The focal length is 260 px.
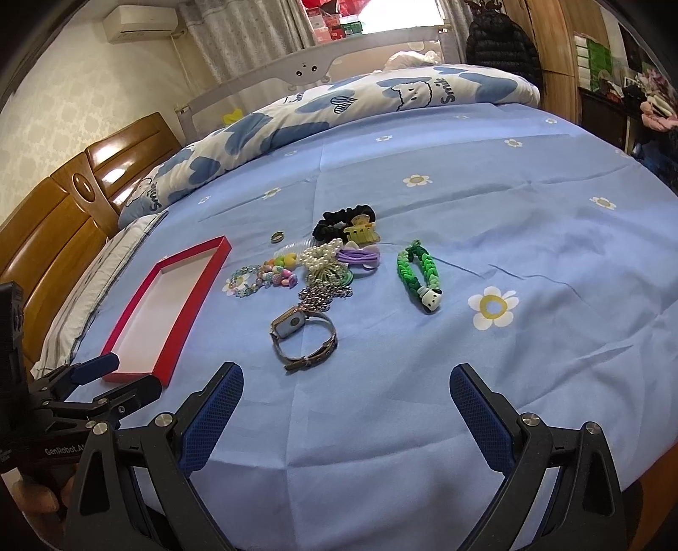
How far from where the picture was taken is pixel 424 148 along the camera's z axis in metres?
0.48

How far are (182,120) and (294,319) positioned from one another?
1.99 metres

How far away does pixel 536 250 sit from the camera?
235 millimetres

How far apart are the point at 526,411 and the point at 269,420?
0.20 meters

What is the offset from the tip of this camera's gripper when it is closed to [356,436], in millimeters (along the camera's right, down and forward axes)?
(7, 67, 36)

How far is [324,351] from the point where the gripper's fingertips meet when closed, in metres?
0.09

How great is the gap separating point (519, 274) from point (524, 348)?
0.09 m

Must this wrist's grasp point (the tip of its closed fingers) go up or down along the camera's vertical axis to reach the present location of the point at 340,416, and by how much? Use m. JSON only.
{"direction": "down", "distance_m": 0.057}

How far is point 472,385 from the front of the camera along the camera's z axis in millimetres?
90

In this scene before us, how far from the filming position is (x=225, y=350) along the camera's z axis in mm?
257

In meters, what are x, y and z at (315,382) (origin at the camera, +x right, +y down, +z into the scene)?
(-0.024, 0.075, 0.206)

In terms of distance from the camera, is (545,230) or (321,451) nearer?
(321,451)

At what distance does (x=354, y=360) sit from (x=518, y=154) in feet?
1.75

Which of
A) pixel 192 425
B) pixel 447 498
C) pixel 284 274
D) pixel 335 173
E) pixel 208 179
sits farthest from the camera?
pixel 208 179

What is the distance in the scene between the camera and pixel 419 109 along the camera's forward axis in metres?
0.74

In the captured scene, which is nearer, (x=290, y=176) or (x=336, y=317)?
(x=336, y=317)

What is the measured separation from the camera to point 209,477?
0.16 meters

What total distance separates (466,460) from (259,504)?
0.15 metres

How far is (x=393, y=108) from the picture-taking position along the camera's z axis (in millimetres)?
762

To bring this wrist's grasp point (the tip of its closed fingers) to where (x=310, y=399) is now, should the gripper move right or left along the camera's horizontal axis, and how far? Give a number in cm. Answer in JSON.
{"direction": "left", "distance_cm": 2.8}

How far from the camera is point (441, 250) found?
0.28 meters

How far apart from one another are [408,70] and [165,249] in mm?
1071

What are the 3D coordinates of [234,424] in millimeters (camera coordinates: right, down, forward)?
(-95, 116, 191)

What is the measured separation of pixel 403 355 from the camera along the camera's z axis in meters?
0.20

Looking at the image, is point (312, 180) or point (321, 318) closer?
point (321, 318)

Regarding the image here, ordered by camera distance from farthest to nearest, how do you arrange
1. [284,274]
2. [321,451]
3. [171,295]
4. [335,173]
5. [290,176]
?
[290,176] → [335,173] → [171,295] → [284,274] → [321,451]

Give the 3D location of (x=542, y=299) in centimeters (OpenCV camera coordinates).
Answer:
(18.0, 0.8, 18.8)
